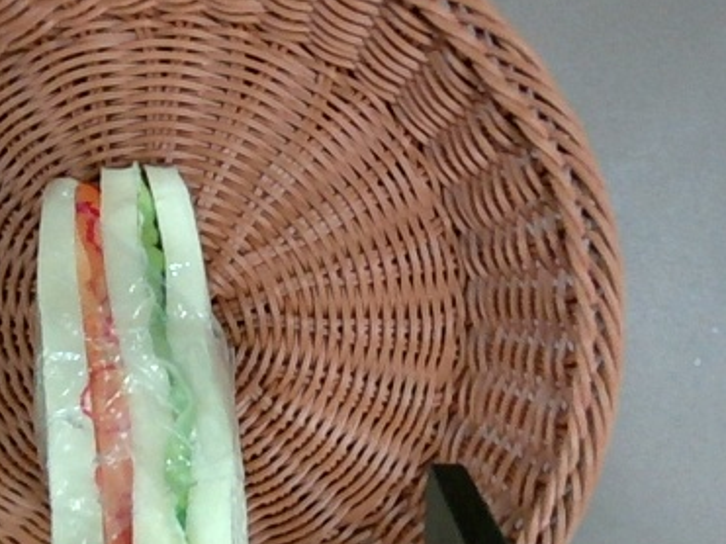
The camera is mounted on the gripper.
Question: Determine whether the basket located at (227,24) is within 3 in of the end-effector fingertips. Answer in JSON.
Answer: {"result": false}

